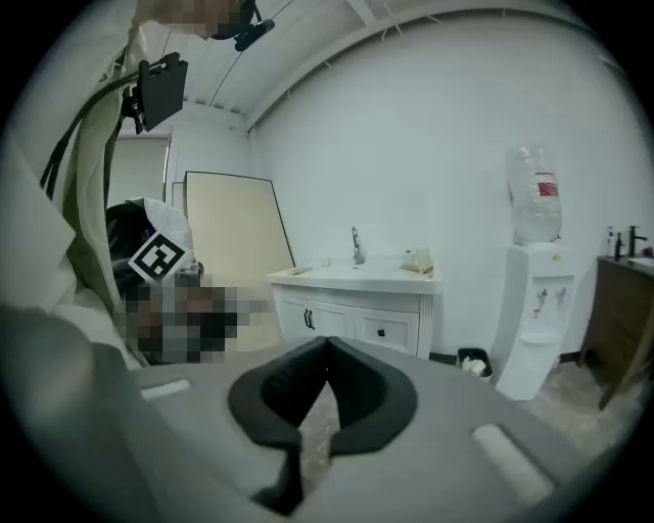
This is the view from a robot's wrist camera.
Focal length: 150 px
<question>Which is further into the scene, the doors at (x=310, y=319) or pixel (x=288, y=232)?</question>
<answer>Of the doors at (x=310, y=319) and pixel (x=288, y=232), the camera is farther from pixel (x=288, y=232).</answer>
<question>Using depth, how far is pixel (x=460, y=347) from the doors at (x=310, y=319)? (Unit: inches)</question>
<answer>The direct distance between pixel (x=460, y=347) and the doors at (x=310, y=319) works out to 40.0 in.</answer>
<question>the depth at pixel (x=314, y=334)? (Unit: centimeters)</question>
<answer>From where the picture was taken, pixel (x=314, y=334) is about 87.2 cm away.</answer>
